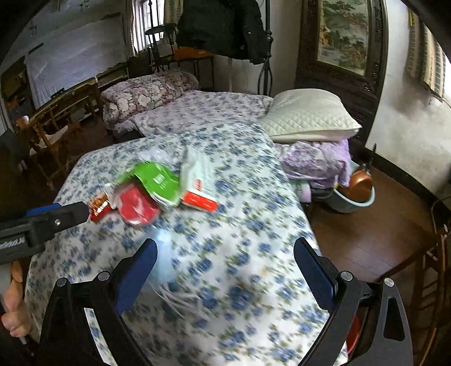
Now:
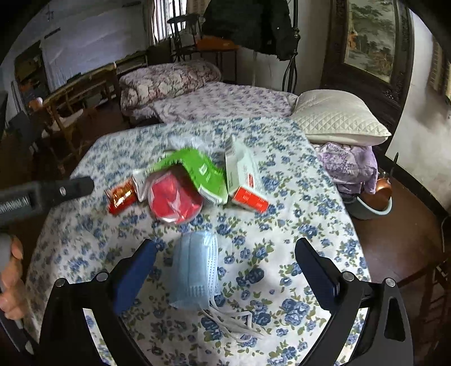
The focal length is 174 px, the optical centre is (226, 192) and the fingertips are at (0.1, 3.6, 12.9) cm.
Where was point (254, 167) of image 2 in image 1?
[205, 173]
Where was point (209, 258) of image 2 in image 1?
[164, 252]
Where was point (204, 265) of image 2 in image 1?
[160, 257]
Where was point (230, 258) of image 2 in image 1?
[184, 251]
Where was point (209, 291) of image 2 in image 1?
[164, 278]
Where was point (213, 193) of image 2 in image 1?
[165, 198]
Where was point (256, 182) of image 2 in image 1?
[205, 186]
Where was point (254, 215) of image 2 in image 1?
[205, 215]
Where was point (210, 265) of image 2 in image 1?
[165, 258]
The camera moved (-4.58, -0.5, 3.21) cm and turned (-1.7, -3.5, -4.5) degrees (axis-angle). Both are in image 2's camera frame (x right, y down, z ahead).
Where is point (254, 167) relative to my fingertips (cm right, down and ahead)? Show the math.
Same point in image 1: (205, 173)
Lens distortion: small
With the camera's turn undone = (205, 173) rotated by (1.7, 3.5, 4.5) degrees = (217, 167)
Shift in x = 217 - 254 = -37 px
Pixels from centre = 217 - 226 = -9 px
Depth = (focal length × move right - pixels from centre × move ahead) / shift = (174 × (-4.58) - (-9) × 3.21) / (-37) = (-796.92 - (-28.89)) / (-37) = -768.03 / (-37) = 20.8 cm
Right of the camera = (x - centre x) × depth / focal length = (254 - 226) × 20.8 / 174 = 3.3 cm
Down from the camera = (y - centre y) × depth / focal length = (167 - 192) × 20.8 / 174 = -3.0 cm
Offset = (right, down, depth) - fingertips = (3.3, -3.0, 20.8) - (0.1, 3.6, 12.9) = (3.2, -6.6, 7.9) cm
Would closing now pinch that exact spot? no
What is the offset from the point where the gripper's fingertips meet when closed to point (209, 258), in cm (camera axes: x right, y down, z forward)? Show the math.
Same point in image 1: (164, 252)
Lens distortion: too large to triangulate
Estimated depth ≈ 13.2 cm
Right of the camera ≈ -1.3 cm
Down from the camera ≈ 5.3 cm
Offset = (right, down, depth) - fingertips = (-1.3, 5.3, 13.2) - (0.1, 3.6, 12.9) = (-1.4, 1.7, 0.3) cm
Would closing now pinch that exact spot? maybe
